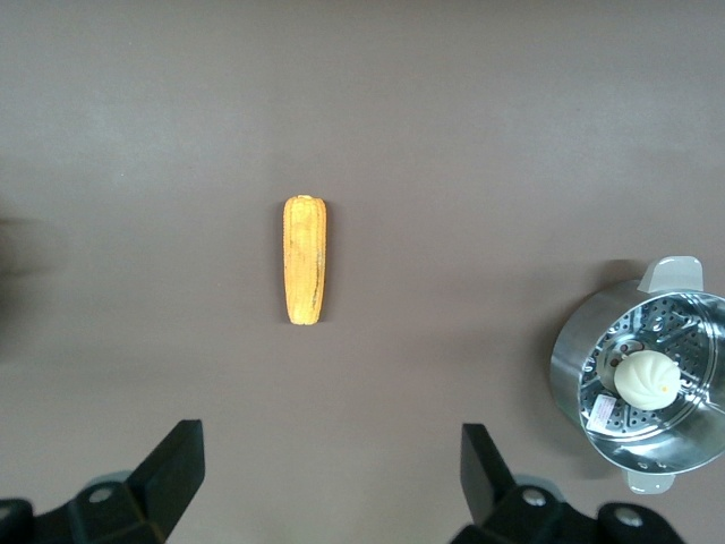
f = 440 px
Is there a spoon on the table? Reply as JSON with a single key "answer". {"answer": "no"}
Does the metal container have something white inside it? Yes, it does
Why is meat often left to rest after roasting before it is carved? Resting helps the meat hold on to its juices when it is cut.
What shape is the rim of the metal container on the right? Round
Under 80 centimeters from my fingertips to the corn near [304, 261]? Yep.
